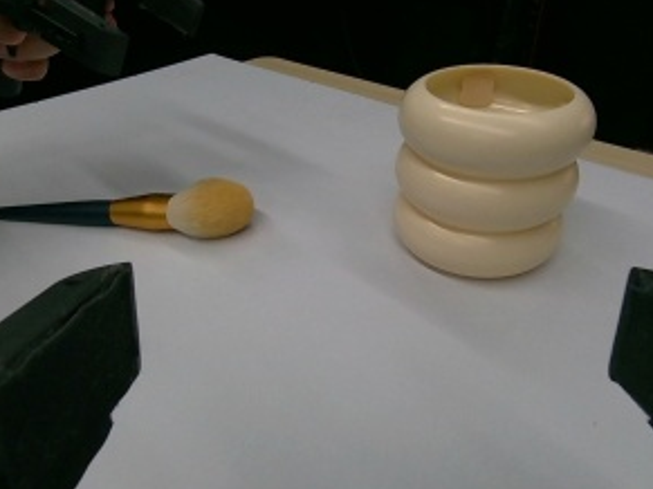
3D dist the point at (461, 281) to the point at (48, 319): 24.4 centimetres
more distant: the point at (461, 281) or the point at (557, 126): the point at (461, 281)
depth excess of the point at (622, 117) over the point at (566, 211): 105.7 centimetres
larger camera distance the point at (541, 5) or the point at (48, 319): the point at (541, 5)
